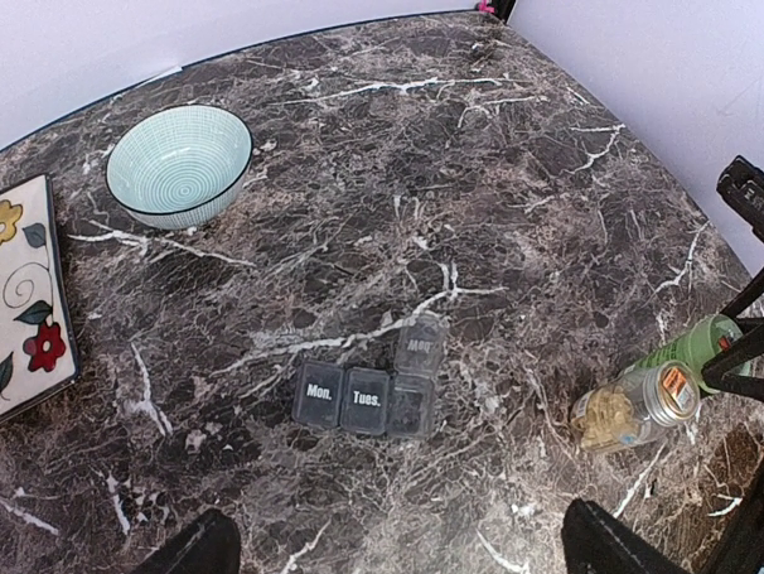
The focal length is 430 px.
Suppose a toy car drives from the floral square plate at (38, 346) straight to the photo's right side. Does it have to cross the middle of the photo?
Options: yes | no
yes
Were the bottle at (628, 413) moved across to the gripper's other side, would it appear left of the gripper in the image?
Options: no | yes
yes
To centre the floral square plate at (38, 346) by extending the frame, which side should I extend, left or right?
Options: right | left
left
